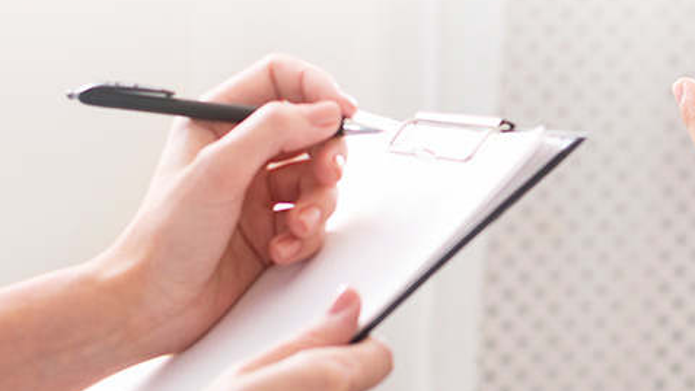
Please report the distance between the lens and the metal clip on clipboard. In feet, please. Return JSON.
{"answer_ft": 2.8}

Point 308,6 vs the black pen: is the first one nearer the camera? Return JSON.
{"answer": false}

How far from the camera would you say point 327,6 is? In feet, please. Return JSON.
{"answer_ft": 4.2}

